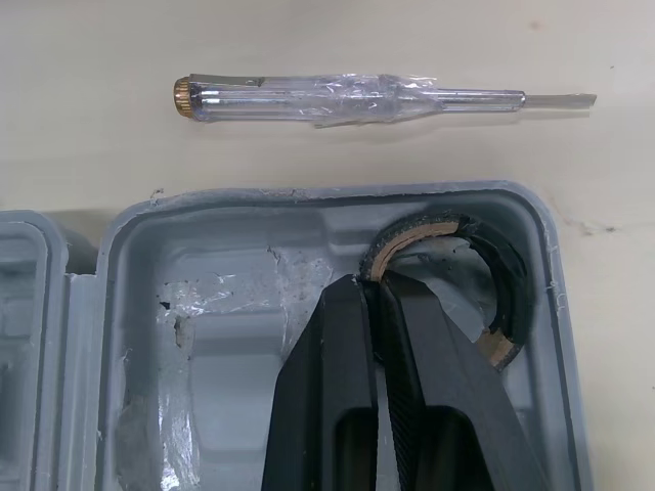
how far is the surface at 536,325 from the black tape roll near 498,299 in real life
Report lengths in cm. Answer in a sentence. It comes to 1 cm.
Estimate depth: the surface at 334,214. Report lengths in cm. Answer in a sentence. That's 11 cm.
The black tape roll near 498,299 — depth? Report lengths in cm. Tell me briefly. Close to 10 cm.
What's the depth of the surface at 366,195 in this frame? Report lengths in cm. Tell me briefly. About 10 cm from the camera.
Order the surface at 263,158 and the surface at 536,325 by distance to the camera: which is closest? Tell me briefly. The surface at 536,325, by the look of it.
Judging from the image, how far is the surface at 366,195 from the surface at 208,318? Report lengths in cm. Answer in a sentence. That's roughly 6 cm.
